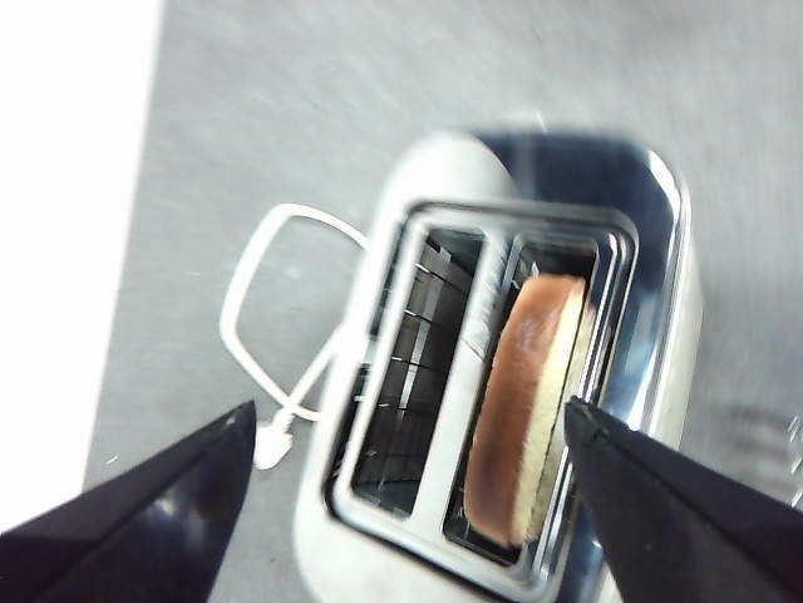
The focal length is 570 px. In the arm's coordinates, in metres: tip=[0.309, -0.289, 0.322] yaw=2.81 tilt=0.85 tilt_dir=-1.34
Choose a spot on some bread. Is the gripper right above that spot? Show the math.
Bread: pixel (527, 402)
Spot straight below the gripper: (653, 468)
Gap right in the picture ≈ -0.010 m
Gap up in the picture ≈ 0.018 m
Picture right, in the arm's axes = (cos(yaw), sin(yaw)) = (cos(2.81), sin(2.81)) = (-0.946, 0.326)
Picture up, in the arm's axes = (-sin(yaw), cos(yaw)) = (-0.326, -0.946)
Move = gap right * picture right + gap up * picture up = -0.010 * (-0.946, 0.326) + 0.018 * (-0.326, -0.946) = (0.004, -0.020) m
Target = tip + move = (0.309, -0.289) + (0.004, -0.020) = (0.313, -0.309) m
Length of the move = sqrt(0.004^2 + (-0.020)^2) = 0.02040 m
Lined up (within 0.02 m)? 0.02040 >= 0.02, so no
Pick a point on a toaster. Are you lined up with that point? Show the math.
Toaster: pixel (378, 339)
Spot straight below the gripper: (653, 468)
Gap right in the picture ≈ -0.093 m
Gap up in the picture ≈ 0.059 m
Picture right, in the arm's axes = (cos(yaw), sin(yaw)) = (cos(2.81), sin(2.81)) = (-0.946, 0.326)
Picture up, in the arm's axes = (-sin(yaw), cos(yaw)) = (-0.326, -0.946)
Move = gap right * picture right + gap up * picture up = -0.093 * (-0.946, 0.326) + 0.059 * (-0.326, -0.946) = (0.069, -0.086) m
Target = tip + move = (0.309, -0.289) + (0.069, -0.086) = (0.378, -0.375) m
Length of the move = sqrt(0.069^2 + (-0.086)^2) = 0.110 m
Lined up (within 0.02 m)? 0.110 >= 0.02, so no
